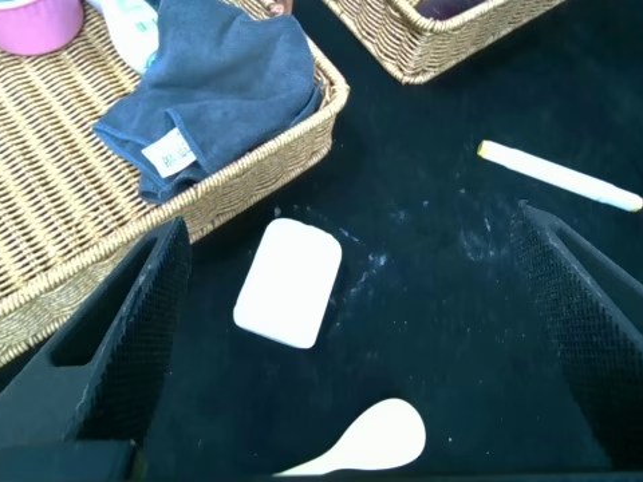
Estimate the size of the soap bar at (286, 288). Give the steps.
True size ≈ 8.4 cm
Opposite edges: (270, 337), (307, 226)
Size in pixels = √((307 - 270)² + (337 - 226)²) = 117 px
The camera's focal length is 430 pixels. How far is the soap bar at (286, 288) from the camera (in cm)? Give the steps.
Distance from the camera = focal length · true size / size in pixels = 430 · 8.4 / 117 = 30.9 cm
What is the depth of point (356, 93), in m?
0.40
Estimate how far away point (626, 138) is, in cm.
42.5
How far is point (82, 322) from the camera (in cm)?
8.4
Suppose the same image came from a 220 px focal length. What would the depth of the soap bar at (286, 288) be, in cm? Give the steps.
Distance from the camera = focal length · true size / size in pixels = 220 · 8.4 / 117 = 15.8 cm
